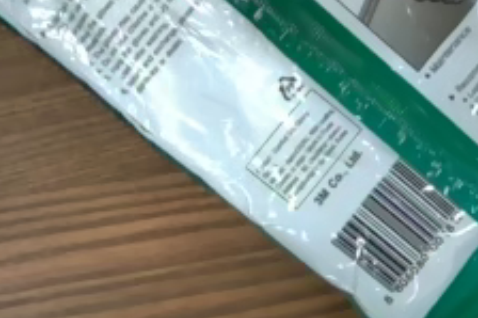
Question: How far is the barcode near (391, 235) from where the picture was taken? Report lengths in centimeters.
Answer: Approximately 23.1 centimeters.

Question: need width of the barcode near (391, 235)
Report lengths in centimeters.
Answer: Approximately 3.6 centimeters.

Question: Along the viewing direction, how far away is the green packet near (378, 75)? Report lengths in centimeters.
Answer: Approximately 22.4 centimeters.

